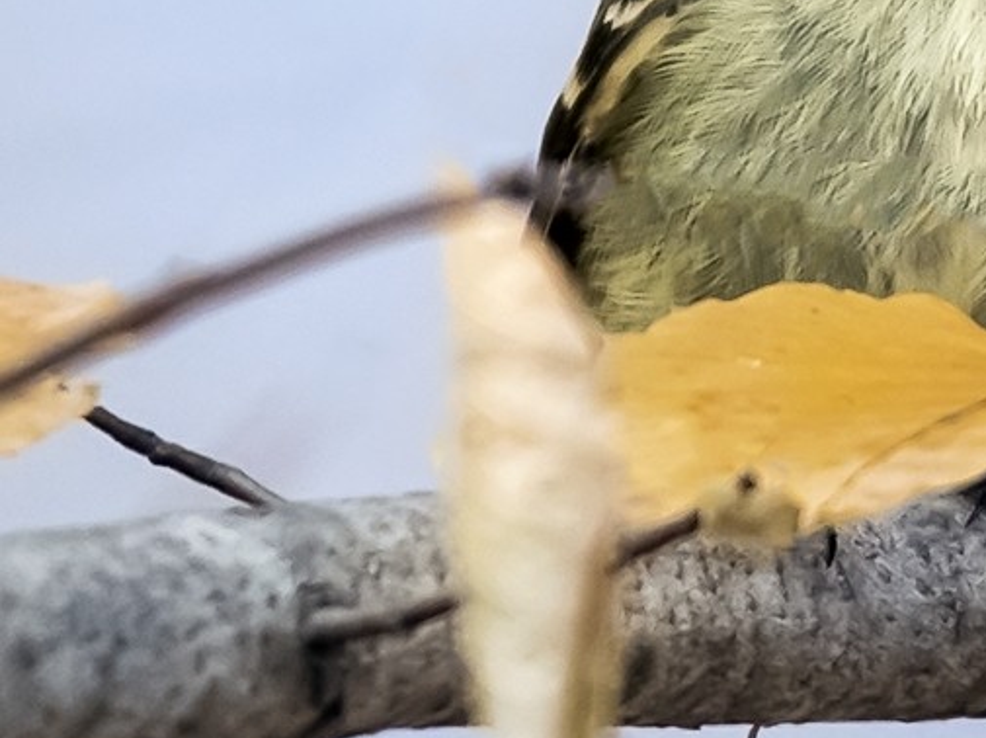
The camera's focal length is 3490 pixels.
1. What's the straight distance from the bare branch seen at (182,459) over to point (803,414) in centimeters? Leave out the unit.
7.7
2. I'm trying to figure out if the bare branch seen at (182,459) or point (803,414) is closer to the camera. Which?
point (803,414)
3. Next: point (871,692) or point (610,293), which is closer to the camera?
point (871,692)
4. For this image, determine the depth of point (885,246). Give it in centimeters. Leave out the unit.
33.8
5. Estimate the real-world distance between point (885,246) and point (610,293). Give it in centimeters. Leave out the unit.
3.7
